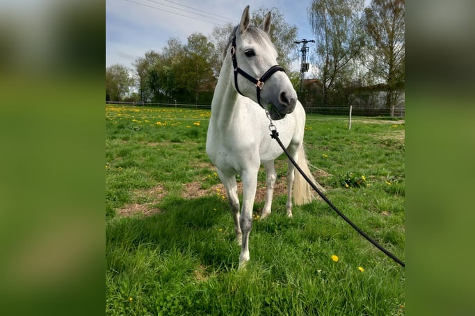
Q1. From the camera, how far is the horse at column 250, row 126? (in metres) No need to be exact.
A1. 2.4

